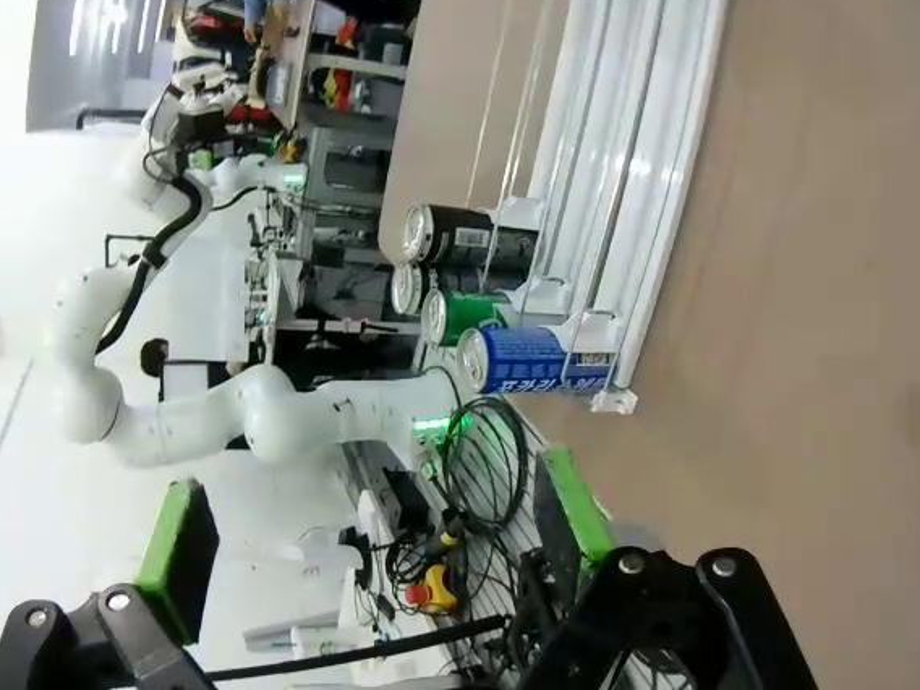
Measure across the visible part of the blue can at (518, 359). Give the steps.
True size ≈ 13.0 cm
Edge pixels: (457, 361), (611, 358)
Size in the image = √((611 − 457)² + (361 − 358)²) = 154 px
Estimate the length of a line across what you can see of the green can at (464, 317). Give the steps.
True size ≈ 7.4 cm
Edge pixels: (421, 317), (501, 317)
Size in the image = 501 − 421 = 80 px
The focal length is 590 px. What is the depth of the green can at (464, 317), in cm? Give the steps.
Distance from the camera = focal length × true size / size in the image = 590 × 7.4 / 80 = 54.6 cm
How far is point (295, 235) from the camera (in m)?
2.791
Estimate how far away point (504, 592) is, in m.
0.905
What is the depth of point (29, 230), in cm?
314.0
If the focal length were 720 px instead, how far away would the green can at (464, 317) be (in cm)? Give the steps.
Distance from the camera = focal length × true size / size in the image = 720 × 7.4 / 80 = 66.6 cm
